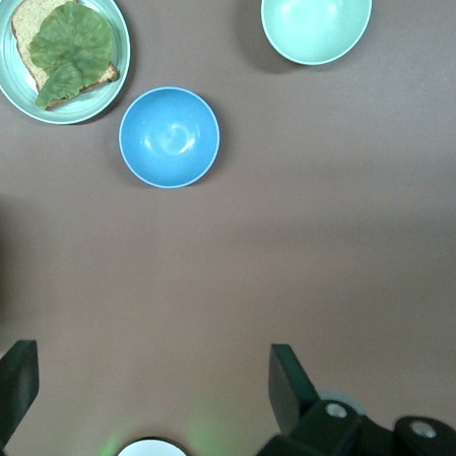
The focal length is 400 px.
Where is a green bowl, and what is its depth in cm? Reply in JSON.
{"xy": [316, 9], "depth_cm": 52.1}
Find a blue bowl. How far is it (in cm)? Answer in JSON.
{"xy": [170, 138], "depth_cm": 56.9}
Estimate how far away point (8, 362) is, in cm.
13.1
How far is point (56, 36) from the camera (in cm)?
52.6
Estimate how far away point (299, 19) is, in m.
0.524
